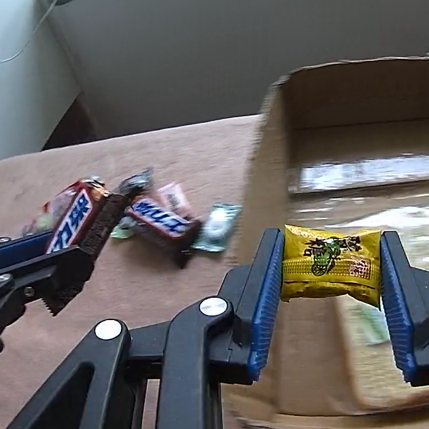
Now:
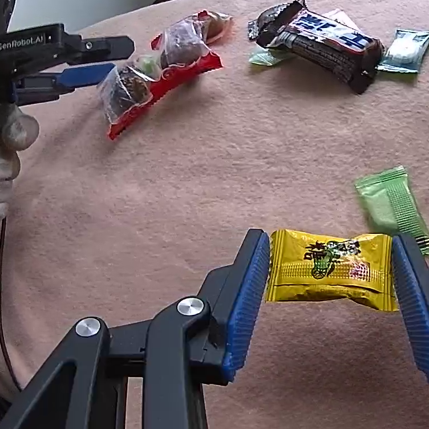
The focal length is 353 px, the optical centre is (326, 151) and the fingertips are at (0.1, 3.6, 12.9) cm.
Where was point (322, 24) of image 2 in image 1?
[153, 211]
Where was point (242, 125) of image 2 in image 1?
[107, 291]
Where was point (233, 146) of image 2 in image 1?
[101, 309]
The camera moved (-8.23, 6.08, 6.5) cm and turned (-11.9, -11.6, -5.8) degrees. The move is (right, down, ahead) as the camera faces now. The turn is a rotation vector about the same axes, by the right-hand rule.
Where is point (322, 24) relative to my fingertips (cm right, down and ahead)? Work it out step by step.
In image 1: (153, 211)
Lens distortion: too large to triangulate
Estimated depth ~ 21.3 cm
Right of the camera ~ -0.3 cm
Down from the camera ~ -8.0 cm
From the fingertips = (right, down, depth) - fingertips = (-0.3, -8.0, 21.3) - (0.1, 3.6, 12.9) = (-0.4, -11.6, 8.4) cm
Is that point where the fingertips would close? no
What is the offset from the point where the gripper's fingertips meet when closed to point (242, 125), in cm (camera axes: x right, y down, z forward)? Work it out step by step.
In image 1: (107, 291)
Lens distortion: too large to triangulate
Estimated depth ~ 21.0 cm
Right of the camera = (x - centre x) * depth / focal length = (242 - 326) * 21.0 / 353 = -5.0 cm
Down from the camera = (y - centre y) * depth / focal length = (125 - 151) * 21.0 / 353 = -1.5 cm
From the fingertips = (right, down, depth) - fingertips = (-5.0, -1.5, 21.0) - (0.1, 3.6, 12.9) = (-5.1, -5.1, 8.1) cm
Is that point where the fingertips would close? no
